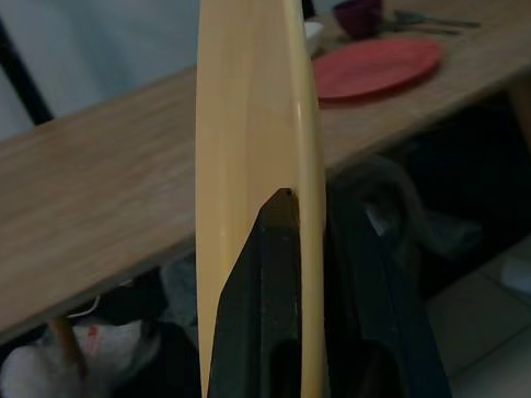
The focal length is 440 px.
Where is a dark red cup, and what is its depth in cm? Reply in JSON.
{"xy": [356, 14], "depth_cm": 79.2}
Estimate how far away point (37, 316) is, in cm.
35.1
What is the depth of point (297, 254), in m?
0.076
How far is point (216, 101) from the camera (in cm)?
20.2
